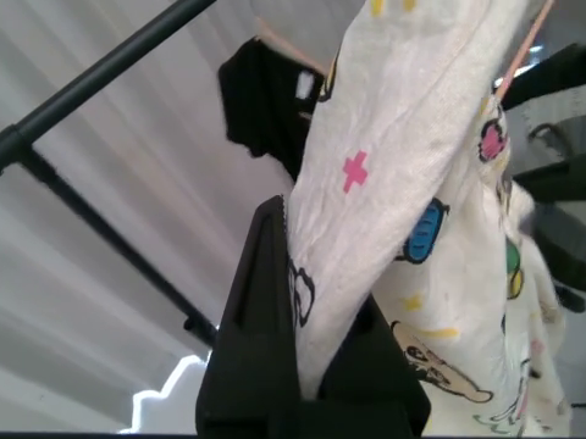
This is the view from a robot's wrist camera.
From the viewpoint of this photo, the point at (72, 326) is 1.11 m away.
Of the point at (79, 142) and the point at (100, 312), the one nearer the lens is the point at (79, 142).
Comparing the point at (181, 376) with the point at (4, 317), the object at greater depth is the point at (181, 376).
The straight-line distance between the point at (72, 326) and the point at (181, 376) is 0.48 m.
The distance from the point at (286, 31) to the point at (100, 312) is 0.99 m.
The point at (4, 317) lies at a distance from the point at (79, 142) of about 0.52 m.
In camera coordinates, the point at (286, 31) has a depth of 1.11 m.
